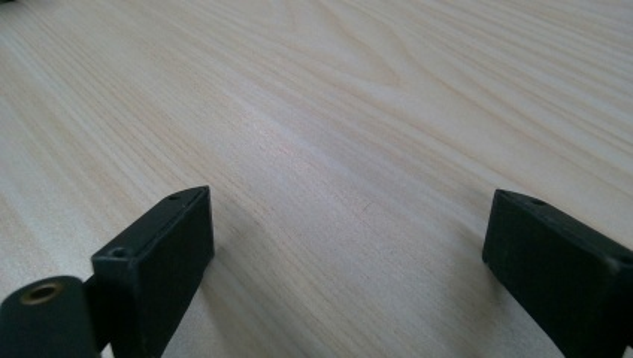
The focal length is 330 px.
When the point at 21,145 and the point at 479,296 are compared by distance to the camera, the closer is the point at 479,296.
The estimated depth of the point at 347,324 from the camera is 9.2 centimeters.
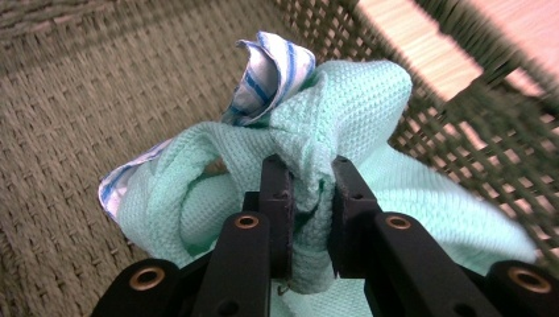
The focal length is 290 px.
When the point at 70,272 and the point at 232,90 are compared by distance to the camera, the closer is the point at 70,272.
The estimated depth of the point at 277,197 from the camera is 7.7 centimeters.
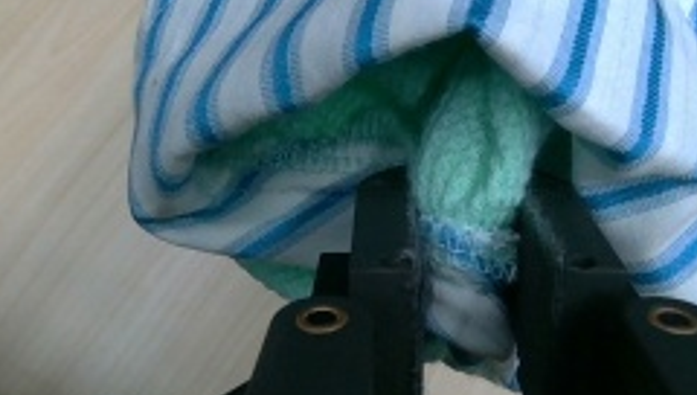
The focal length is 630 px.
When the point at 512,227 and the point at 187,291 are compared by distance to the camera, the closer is the point at 512,227.
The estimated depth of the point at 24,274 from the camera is 28.7 centimeters.
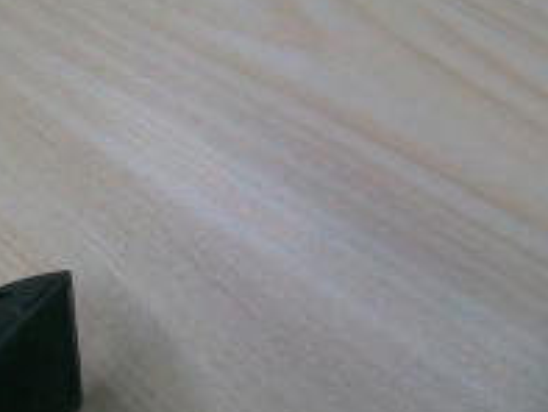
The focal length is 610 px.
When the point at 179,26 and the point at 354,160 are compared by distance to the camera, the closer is the point at 354,160.
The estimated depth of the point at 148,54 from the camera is 13.7 centimeters.
